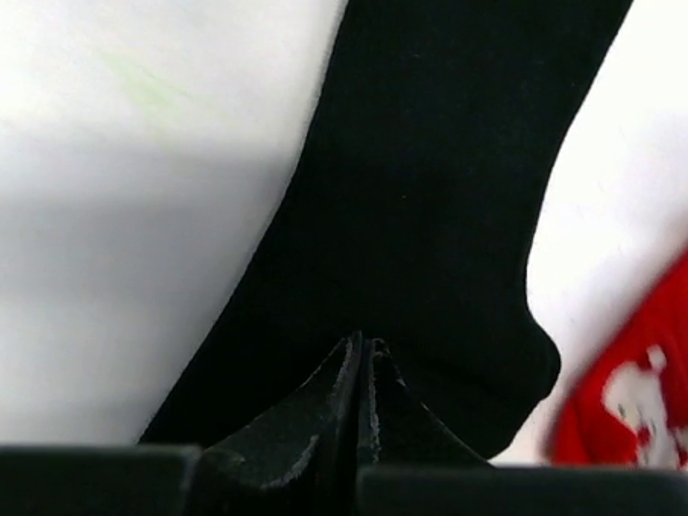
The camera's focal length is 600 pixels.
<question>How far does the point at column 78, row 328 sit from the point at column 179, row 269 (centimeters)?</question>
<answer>The distance is about 2.3 centimeters.</answer>
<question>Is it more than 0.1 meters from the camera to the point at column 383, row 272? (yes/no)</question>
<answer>yes</answer>
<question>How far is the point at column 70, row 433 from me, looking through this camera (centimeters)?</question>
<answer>I'd estimate 12.2 centimeters.</answer>
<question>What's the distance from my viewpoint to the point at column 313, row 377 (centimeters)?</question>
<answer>Maybe 11.1 centimeters.</answer>
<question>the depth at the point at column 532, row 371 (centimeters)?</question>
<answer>Around 18.8 centimeters.</answer>
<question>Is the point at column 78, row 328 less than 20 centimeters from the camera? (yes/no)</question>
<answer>yes</answer>
